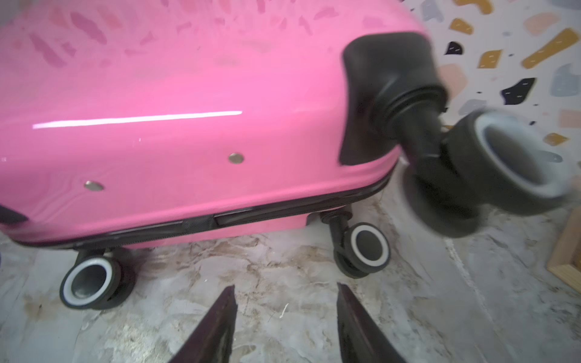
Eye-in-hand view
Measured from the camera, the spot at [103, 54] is 5.0 in away.
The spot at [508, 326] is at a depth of 9.4 in.
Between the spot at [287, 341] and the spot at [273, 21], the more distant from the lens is the spot at [287, 341].
